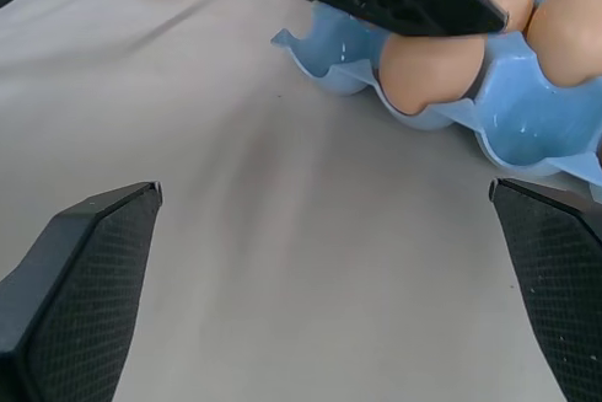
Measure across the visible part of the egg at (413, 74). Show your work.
Physical size: about 3.8 cm
Opposite edges: (378, 74), (475, 76)
Apparent size = sqrt((475 - 378)^2 + (76 - 74)^2) = 97 px
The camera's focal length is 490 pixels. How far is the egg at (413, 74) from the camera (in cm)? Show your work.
Depth = focal length * physical size / apparent size = 490 * 3.8 / 97 = 19.2 cm
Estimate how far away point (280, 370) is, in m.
0.157
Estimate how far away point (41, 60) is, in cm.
27.0
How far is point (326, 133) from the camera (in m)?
0.223
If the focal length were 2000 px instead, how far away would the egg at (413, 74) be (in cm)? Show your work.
Depth = focal length * physical size / apparent size = 2000 * 3.8 / 97 = 78.4 cm
